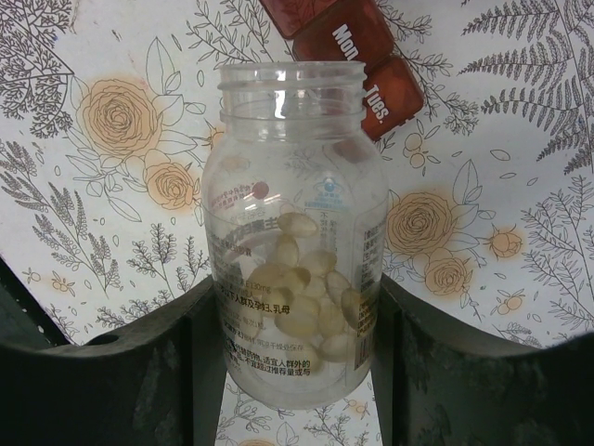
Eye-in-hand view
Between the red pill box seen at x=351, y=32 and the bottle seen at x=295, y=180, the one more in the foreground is the bottle.
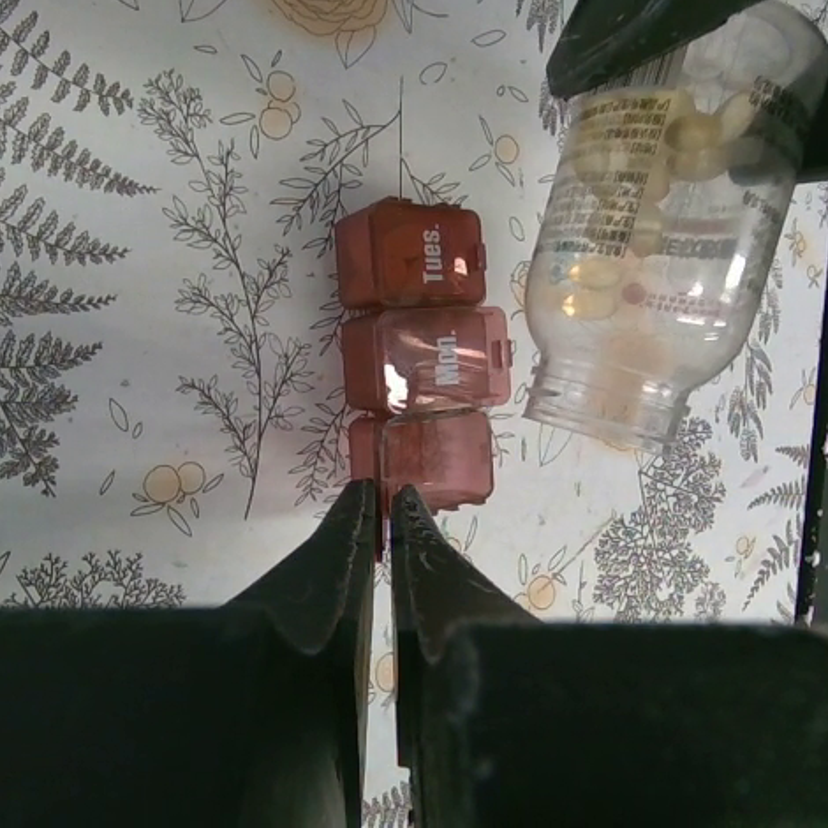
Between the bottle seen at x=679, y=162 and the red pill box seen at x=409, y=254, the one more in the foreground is the bottle.
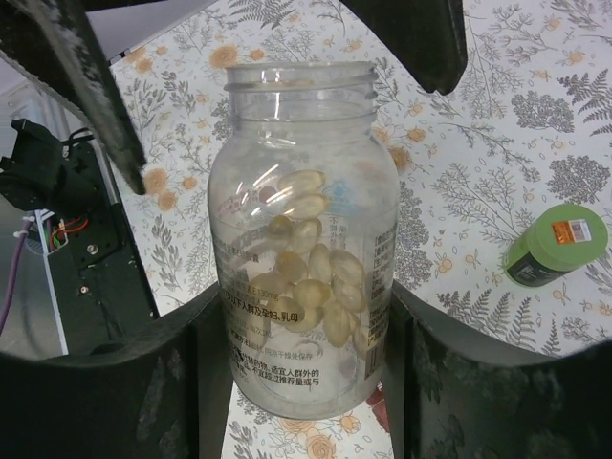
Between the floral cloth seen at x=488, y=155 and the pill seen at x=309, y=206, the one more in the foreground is the pill.
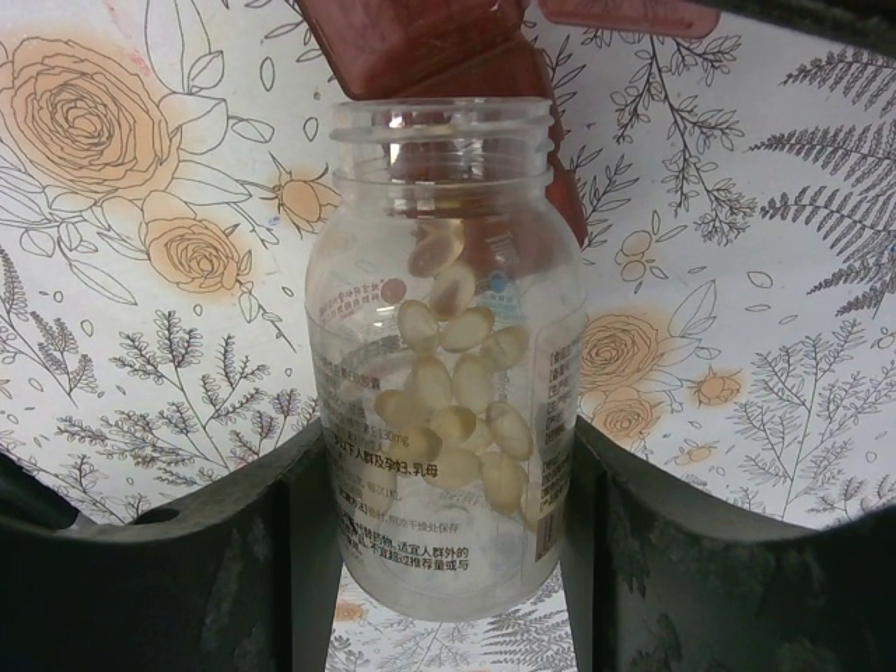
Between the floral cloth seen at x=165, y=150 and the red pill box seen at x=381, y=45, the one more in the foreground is the red pill box.
